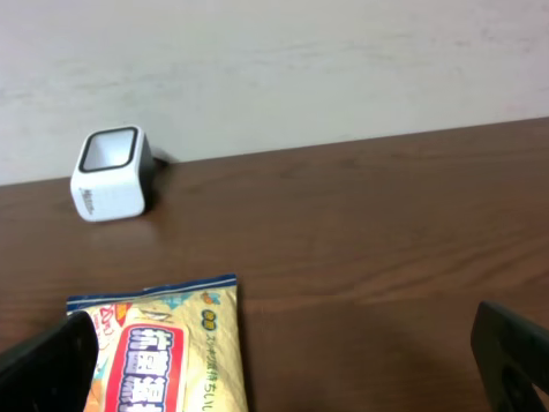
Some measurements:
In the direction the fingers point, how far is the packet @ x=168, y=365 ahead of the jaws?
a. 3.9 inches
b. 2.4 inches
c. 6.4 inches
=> a. 3.9 inches
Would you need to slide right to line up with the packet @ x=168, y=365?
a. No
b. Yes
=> a. No
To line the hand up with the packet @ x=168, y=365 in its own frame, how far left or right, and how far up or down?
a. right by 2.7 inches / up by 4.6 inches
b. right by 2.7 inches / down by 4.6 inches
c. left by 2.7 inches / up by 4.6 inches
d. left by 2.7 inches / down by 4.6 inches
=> d. left by 2.7 inches / down by 4.6 inches
